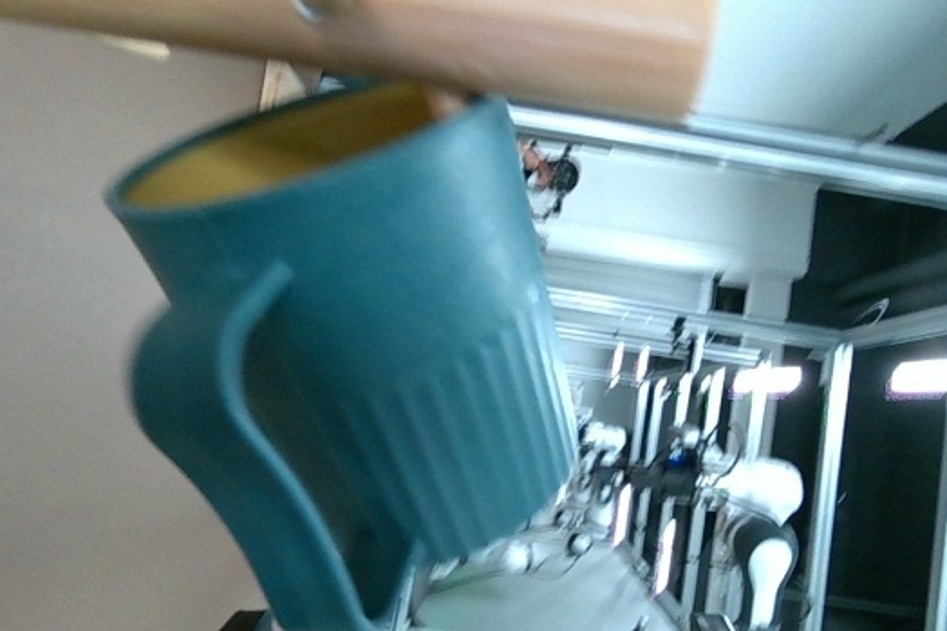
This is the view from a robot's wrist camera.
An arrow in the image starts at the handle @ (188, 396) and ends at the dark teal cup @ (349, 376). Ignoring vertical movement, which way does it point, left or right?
right

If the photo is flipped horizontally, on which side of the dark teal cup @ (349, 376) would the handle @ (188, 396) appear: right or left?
right

